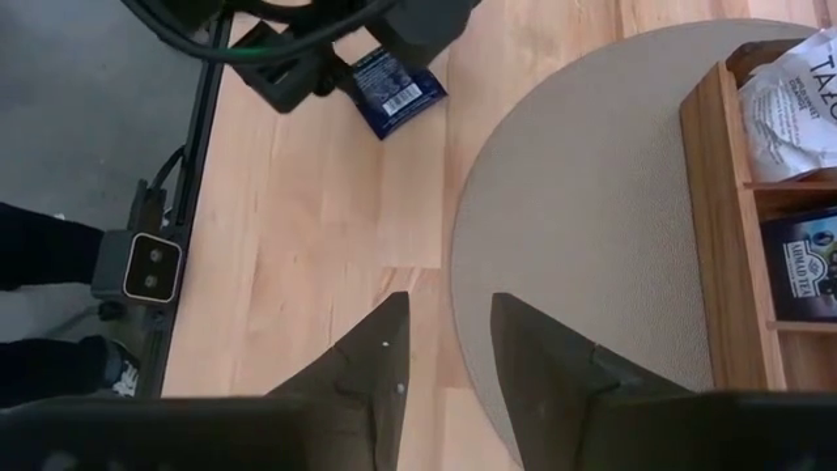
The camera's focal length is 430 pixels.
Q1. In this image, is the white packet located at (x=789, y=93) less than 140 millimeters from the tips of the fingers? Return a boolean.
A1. False

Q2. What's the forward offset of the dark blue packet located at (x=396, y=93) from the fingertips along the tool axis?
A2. 24.6 centimeters

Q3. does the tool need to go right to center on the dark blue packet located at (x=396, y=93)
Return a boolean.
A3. False

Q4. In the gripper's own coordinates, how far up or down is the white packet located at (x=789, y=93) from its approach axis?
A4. Up 4.9 centimeters

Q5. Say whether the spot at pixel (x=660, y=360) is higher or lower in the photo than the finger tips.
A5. Lower

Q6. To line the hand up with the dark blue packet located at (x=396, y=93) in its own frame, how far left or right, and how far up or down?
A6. Left 2.5 centimeters and up 4.6 centimeters

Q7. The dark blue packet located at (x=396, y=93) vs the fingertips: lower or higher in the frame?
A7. Higher

